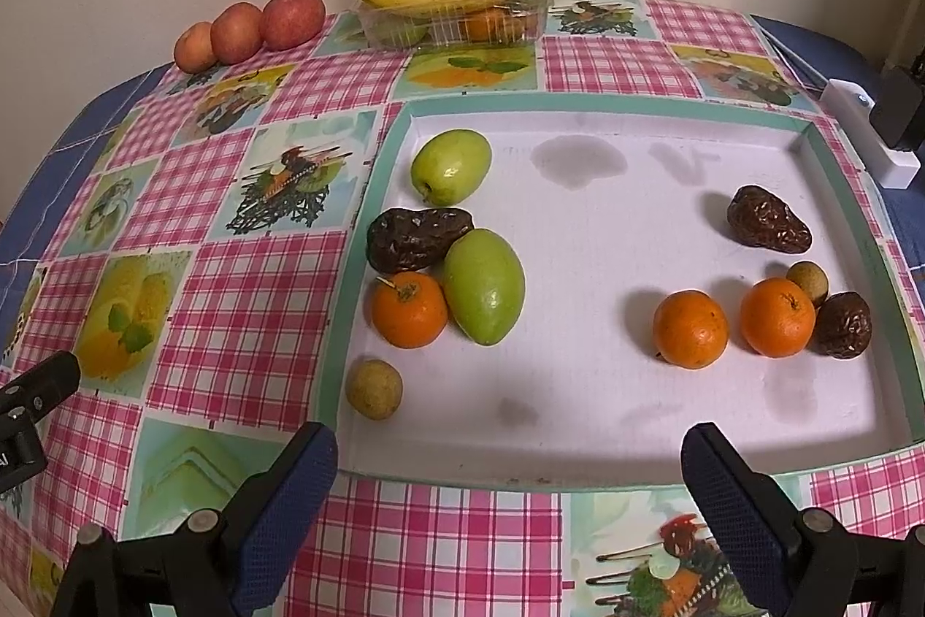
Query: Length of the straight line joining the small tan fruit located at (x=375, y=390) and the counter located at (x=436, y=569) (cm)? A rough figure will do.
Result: about 8 cm
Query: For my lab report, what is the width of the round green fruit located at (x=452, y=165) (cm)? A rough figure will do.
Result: about 5 cm
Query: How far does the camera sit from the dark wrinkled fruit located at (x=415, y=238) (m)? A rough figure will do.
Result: about 0.21 m
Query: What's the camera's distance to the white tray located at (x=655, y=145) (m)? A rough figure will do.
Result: about 0.27 m
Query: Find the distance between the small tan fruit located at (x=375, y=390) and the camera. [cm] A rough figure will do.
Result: about 18 cm
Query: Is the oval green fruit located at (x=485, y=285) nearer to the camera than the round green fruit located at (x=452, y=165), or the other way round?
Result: the oval green fruit
